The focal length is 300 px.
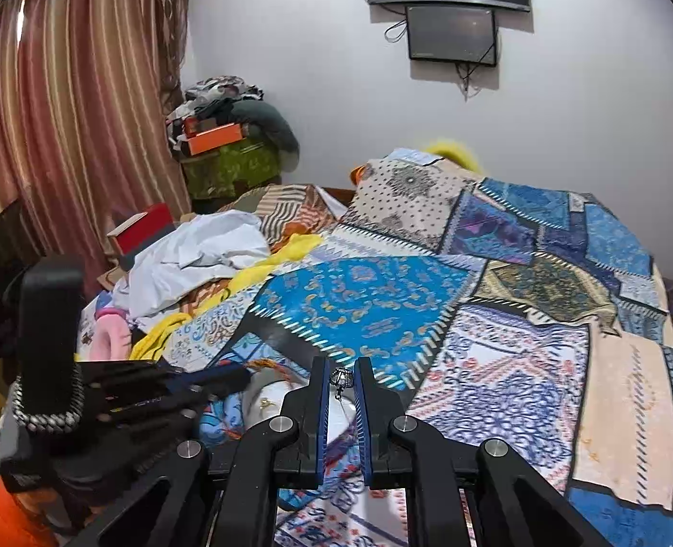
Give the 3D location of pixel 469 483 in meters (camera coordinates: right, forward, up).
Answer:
(0.036, 0.058, -0.055)

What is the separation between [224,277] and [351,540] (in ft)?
2.11

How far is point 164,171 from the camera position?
149.3 centimetres

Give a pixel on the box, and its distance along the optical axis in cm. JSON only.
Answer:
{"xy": [269, 399], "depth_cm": 23.6}

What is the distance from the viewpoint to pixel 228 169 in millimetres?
1413

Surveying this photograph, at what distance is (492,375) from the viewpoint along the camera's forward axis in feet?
0.78

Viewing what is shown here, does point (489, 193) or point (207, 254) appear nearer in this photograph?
point (489, 193)

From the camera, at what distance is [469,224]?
1.892ft

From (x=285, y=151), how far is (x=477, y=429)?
180.0 cm

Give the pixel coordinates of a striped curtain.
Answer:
(58, 121)

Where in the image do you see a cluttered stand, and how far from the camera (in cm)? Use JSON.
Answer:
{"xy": [230, 155], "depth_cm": 139.5}

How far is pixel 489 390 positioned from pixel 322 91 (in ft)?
5.29

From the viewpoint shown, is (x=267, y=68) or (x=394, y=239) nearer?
(x=394, y=239)

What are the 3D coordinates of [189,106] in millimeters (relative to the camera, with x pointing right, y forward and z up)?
(-916, 1480, 1068)

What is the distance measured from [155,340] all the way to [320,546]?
21.66 inches

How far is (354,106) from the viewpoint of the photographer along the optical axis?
1369mm

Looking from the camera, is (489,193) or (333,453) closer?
(333,453)

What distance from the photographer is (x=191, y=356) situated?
1.144ft

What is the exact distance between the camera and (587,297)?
337 mm

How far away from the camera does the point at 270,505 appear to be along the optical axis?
1.96 inches
